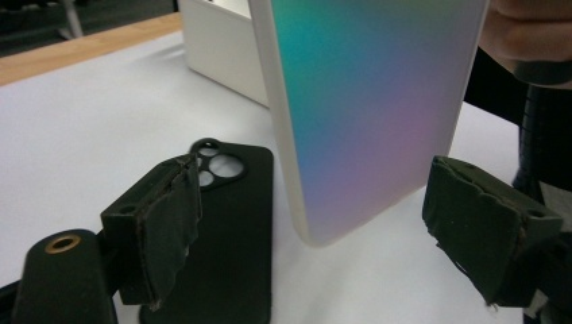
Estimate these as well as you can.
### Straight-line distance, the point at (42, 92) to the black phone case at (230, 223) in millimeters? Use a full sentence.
The segment joining the point at (42, 92) and the black phone case at (230, 223) has a length of 254 mm.

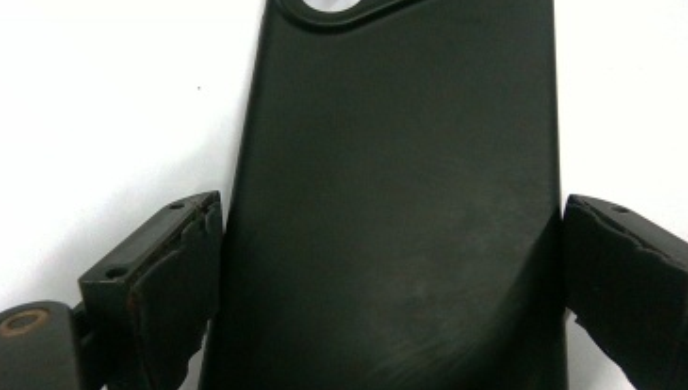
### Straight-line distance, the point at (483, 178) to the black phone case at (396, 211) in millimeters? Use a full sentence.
The segment joining the point at (483, 178) and the black phone case at (396, 211) has a length of 21 mm.

